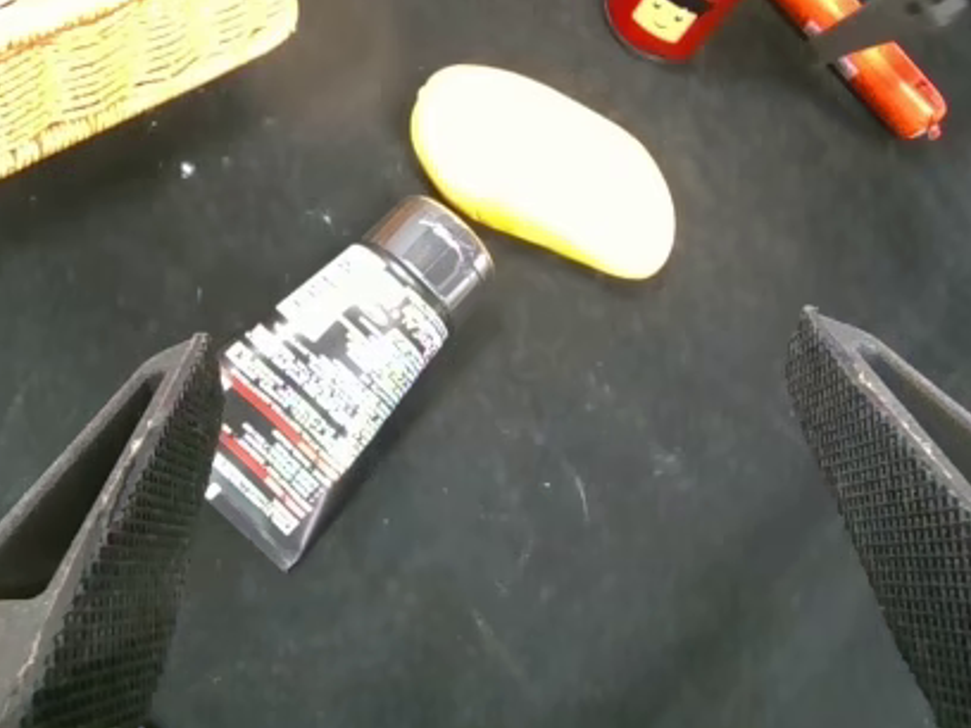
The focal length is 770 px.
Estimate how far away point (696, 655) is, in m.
0.295
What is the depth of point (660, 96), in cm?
38.9
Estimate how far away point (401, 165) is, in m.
0.327
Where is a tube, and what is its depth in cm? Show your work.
Pixel: (339, 391)
Edge pixels: (223, 512), (431, 202)
Size in the image = sqrt((431 - 223)^2 + (512 - 202)^2) = 373 px
True size ≈ 13.0 cm
Depth = focal length * true size / size in the image = 770 * 13.0 / 373 = 26.8 cm
